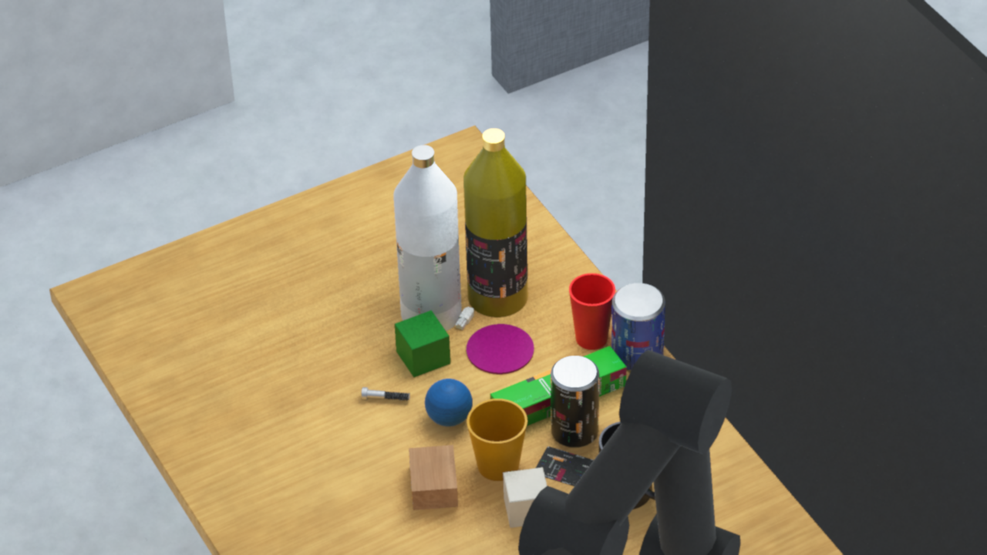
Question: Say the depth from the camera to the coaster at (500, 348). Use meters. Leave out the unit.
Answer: 3.80

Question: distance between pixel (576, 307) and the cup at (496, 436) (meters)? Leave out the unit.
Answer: 0.23

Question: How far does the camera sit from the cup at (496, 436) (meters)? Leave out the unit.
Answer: 3.64

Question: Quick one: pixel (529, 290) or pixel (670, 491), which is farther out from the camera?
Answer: pixel (529, 290)

